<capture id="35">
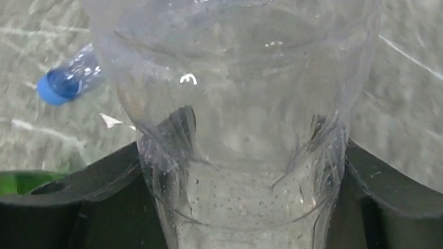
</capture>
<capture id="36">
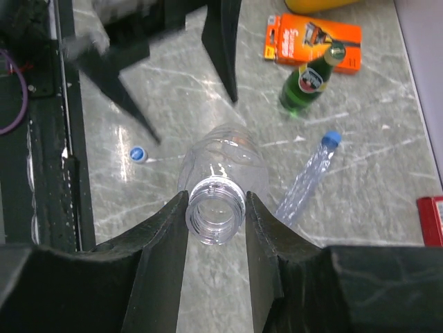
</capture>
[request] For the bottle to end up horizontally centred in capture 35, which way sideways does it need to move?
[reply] right
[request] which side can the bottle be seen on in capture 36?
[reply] right
